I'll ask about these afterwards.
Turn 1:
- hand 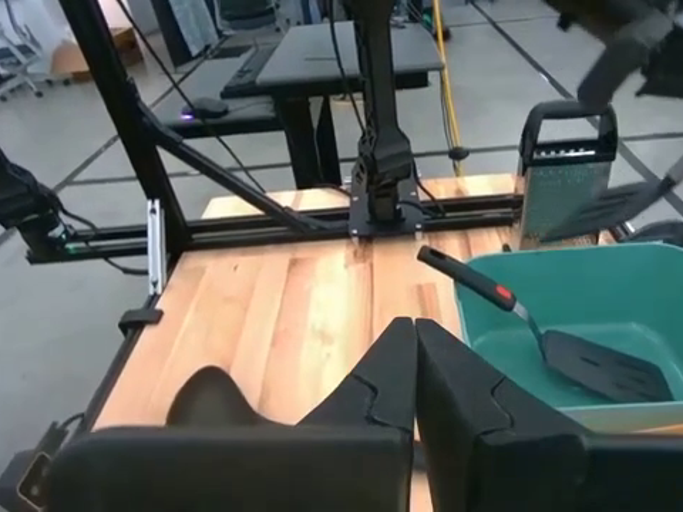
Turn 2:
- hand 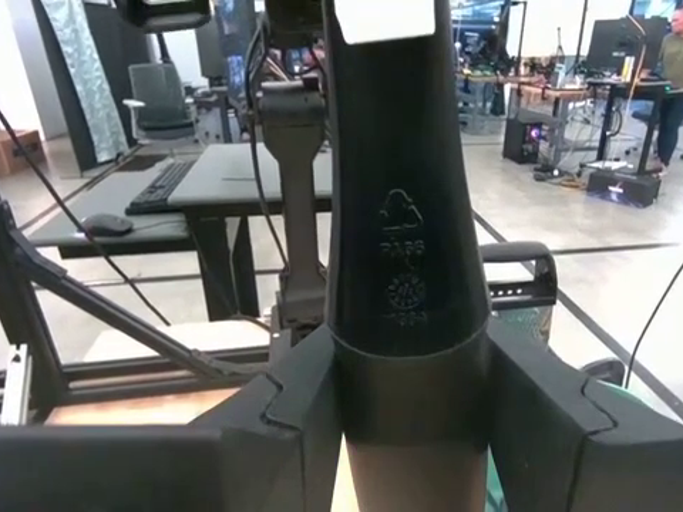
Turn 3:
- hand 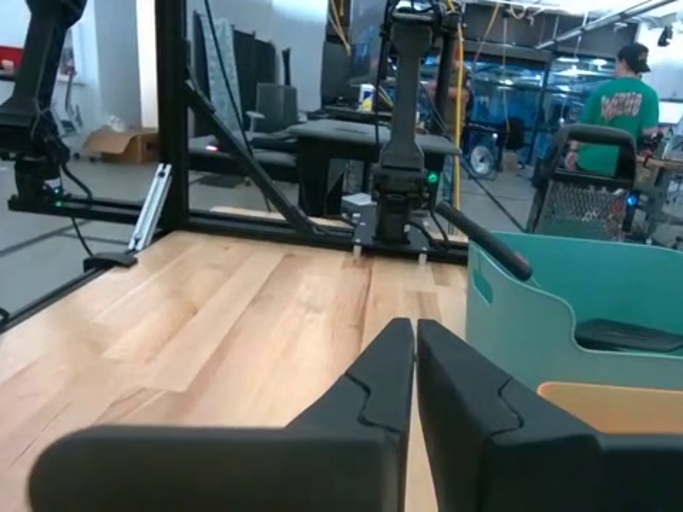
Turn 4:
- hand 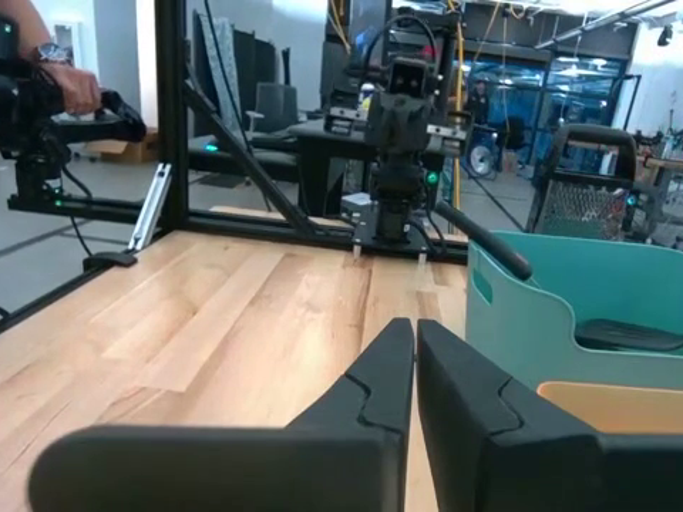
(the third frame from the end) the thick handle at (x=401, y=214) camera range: 0.07m
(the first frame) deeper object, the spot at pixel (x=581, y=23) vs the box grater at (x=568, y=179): the box grater at (x=568, y=179)
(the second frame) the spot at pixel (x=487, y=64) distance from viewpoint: 5.72m
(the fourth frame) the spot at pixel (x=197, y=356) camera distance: 0.44m
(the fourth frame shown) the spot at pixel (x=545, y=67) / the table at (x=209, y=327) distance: 5.95m
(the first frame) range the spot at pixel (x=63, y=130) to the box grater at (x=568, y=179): 4.71m
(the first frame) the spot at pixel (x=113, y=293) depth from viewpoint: 2.23m
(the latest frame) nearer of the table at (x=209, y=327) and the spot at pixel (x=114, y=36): the table at (x=209, y=327)
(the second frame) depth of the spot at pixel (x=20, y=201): 4.45m
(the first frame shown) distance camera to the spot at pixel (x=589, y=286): 0.53m
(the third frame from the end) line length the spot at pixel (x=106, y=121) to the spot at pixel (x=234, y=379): 5.08m
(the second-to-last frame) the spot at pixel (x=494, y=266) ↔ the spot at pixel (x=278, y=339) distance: 0.23m
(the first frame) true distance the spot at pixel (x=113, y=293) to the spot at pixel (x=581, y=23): 2.30m
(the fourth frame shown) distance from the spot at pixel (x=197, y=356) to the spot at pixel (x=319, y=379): 0.12m
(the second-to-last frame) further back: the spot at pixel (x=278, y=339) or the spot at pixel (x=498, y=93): the spot at pixel (x=498, y=93)
